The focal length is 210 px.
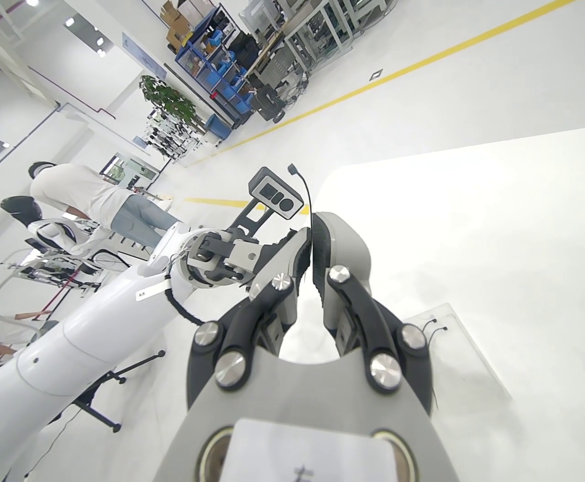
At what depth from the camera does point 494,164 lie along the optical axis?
344 mm

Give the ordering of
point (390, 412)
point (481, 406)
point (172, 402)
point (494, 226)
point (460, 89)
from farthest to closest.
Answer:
point (172, 402) → point (460, 89) → point (494, 226) → point (481, 406) → point (390, 412)

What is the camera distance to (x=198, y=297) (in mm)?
2140

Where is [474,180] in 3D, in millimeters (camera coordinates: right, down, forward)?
(282, -78, 350)

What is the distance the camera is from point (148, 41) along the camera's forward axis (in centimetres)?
380.1

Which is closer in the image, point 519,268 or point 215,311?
point 519,268

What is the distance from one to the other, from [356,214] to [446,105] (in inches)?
59.56

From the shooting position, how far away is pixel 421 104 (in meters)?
1.578

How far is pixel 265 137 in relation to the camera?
343.6 cm

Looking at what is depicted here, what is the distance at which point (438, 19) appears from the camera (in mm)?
1982

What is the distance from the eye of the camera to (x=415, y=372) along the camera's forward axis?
0.200 ft

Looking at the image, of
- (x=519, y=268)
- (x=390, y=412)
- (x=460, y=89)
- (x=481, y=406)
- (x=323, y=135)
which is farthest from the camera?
(x=323, y=135)

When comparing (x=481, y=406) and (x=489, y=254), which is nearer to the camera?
(x=481, y=406)

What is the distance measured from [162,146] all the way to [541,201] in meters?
7.367

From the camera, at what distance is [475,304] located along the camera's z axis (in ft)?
0.856

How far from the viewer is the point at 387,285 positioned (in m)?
0.339

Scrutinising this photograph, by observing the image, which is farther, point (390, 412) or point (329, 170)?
point (329, 170)

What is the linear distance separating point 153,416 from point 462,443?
2.429 metres

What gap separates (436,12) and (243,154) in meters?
3.132

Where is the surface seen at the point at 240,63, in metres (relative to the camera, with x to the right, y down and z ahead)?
(-1.337, -3.097, 3.880)

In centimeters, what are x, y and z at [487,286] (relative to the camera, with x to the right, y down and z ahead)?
(22.9, 7.9, 26.2)

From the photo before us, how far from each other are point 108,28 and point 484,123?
6.115m

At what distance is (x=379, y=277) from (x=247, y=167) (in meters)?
3.313
